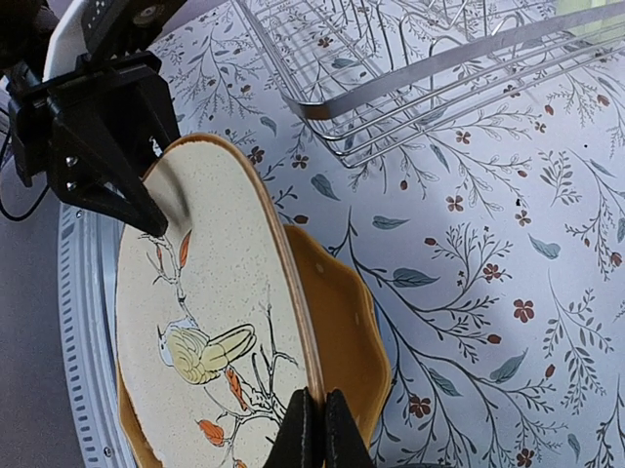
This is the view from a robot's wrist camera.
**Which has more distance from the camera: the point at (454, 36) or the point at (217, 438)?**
The point at (454, 36)

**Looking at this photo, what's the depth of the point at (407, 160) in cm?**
25.6 centimetres

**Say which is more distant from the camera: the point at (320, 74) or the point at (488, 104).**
The point at (320, 74)

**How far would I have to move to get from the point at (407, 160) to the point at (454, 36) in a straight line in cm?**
17.4 centimetres

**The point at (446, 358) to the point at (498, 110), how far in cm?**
21.1 centimetres

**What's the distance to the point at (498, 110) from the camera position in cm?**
24.9 centimetres

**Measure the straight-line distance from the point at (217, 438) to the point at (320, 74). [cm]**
32.3 centimetres

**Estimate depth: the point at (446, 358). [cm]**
19.7 centimetres

